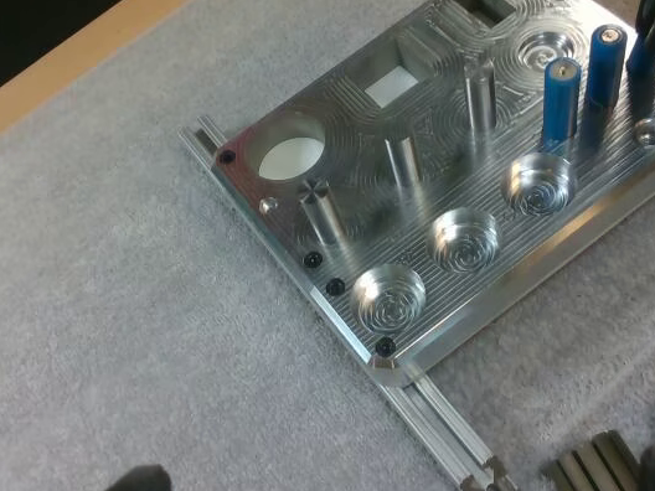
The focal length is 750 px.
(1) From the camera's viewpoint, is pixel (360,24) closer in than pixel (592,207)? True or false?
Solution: false
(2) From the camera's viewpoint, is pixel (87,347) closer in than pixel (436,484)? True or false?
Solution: false
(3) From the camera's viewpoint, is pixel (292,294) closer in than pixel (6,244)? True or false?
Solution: true
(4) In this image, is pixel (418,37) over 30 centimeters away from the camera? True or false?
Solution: true
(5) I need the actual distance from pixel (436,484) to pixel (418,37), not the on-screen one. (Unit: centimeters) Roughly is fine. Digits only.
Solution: 27
